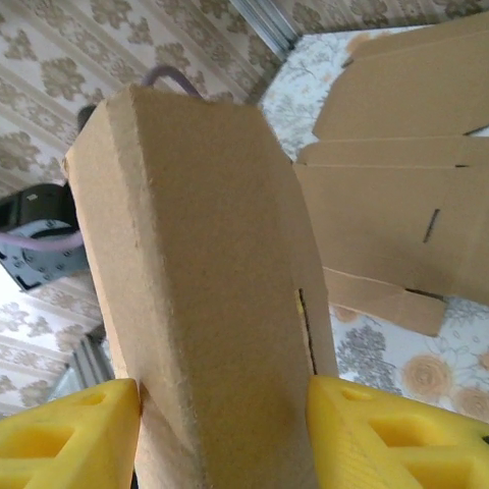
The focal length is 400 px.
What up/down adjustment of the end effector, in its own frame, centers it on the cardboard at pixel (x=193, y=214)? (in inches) 1.5 in up
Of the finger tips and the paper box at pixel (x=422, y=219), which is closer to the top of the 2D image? the paper box at pixel (x=422, y=219)
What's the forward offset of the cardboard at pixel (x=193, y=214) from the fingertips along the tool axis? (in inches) approximately 0.6 in
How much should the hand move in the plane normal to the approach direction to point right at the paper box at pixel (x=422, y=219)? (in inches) 8.4 in right and 3.1 in down
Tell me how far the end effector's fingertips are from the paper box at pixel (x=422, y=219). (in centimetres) approximately 38.7 cm
